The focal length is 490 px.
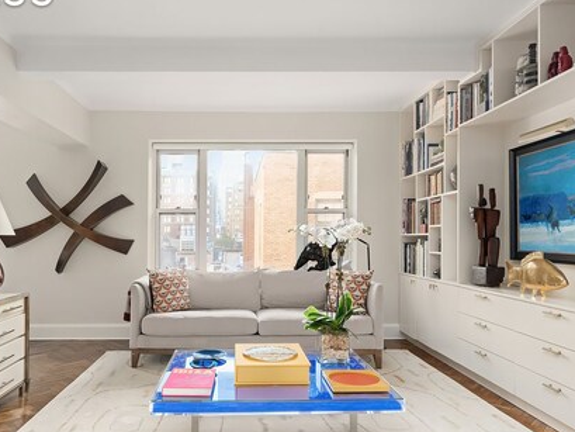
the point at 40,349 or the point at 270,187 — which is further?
the point at 270,187

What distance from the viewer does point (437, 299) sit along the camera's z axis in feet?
14.5

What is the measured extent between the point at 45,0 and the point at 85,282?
121 inches

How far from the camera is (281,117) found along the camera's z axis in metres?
5.57

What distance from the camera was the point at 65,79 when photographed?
14.1ft

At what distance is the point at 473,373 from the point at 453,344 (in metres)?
0.29

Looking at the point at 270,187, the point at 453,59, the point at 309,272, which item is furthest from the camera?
the point at 270,187

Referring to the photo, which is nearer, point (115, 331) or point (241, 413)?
point (241, 413)

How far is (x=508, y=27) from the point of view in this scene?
3688 mm

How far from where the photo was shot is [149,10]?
3315 mm

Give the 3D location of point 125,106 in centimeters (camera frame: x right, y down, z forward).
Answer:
(-176, -118, 528)

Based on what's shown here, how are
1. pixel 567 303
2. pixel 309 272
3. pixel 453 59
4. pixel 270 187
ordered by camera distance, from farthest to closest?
pixel 270 187
pixel 309 272
pixel 453 59
pixel 567 303

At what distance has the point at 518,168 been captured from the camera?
157 inches

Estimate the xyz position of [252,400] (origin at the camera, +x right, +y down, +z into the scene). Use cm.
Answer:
(-15, 80, 208)

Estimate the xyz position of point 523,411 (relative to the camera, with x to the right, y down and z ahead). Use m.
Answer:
(1.49, 1.24, 3.14)

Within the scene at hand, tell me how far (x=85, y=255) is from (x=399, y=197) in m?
3.57

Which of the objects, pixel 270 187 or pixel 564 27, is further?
pixel 270 187

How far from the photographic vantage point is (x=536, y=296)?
3.30m

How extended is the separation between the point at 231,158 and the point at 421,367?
10.1ft

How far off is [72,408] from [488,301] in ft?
9.62

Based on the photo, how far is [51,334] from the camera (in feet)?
16.9

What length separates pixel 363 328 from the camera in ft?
13.4

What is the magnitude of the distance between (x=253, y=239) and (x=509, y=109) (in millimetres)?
2996
